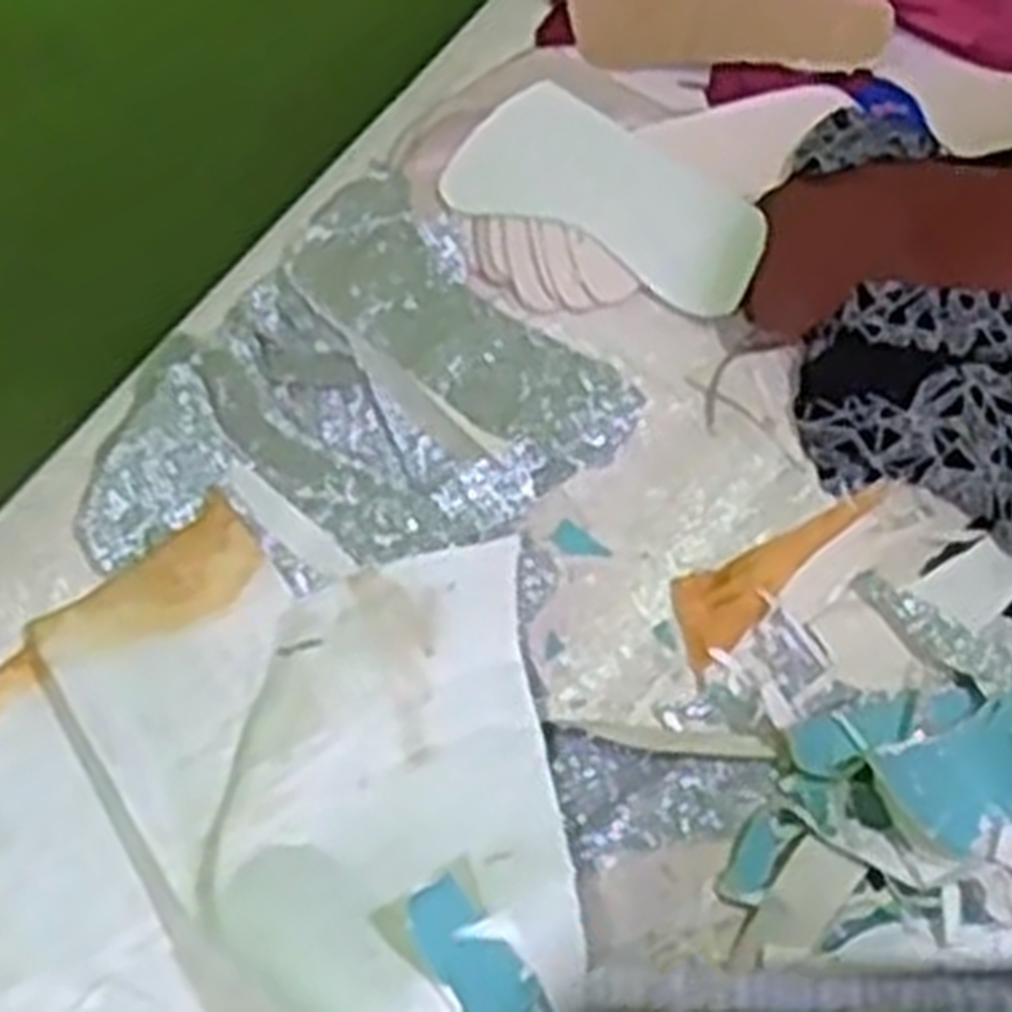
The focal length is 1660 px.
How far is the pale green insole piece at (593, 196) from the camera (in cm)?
78.8
